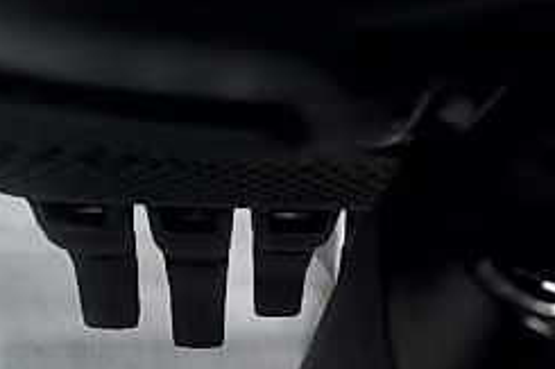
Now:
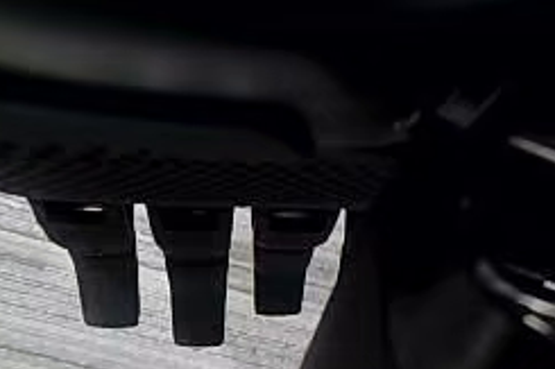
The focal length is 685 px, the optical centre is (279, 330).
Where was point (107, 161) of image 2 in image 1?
on the gripper
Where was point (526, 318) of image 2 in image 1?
on the gripper
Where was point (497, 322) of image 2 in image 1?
on the gripper
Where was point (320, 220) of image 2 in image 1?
on the gripper
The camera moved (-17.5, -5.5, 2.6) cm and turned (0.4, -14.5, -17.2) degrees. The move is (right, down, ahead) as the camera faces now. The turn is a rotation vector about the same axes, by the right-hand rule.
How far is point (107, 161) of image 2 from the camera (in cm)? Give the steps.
In image 1: it moves with the camera, so can't triangulate
Depth by eye ≈ 7.4 cm
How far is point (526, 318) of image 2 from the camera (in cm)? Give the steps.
In image 1: it moves with the camera, so can't triangulate
Depth by eye ≈ 6.2 cm
